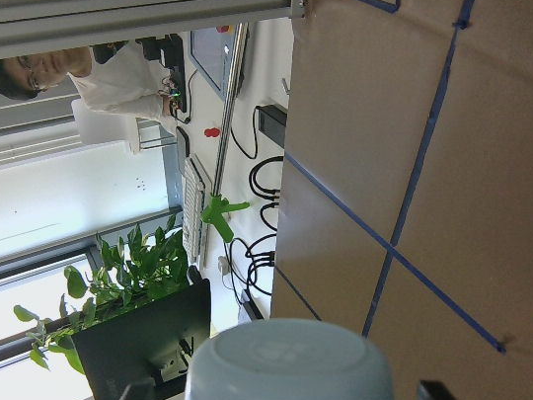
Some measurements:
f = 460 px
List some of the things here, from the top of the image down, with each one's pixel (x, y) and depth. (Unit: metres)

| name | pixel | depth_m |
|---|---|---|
| metal pole | [235, 70] | 0.804 |
| black power adapter | [271, 119] | 0.792 |
| white keyboard | [195, 186] | 1.255 |
| green plastic clamp | [218, 205] | 1.013 |

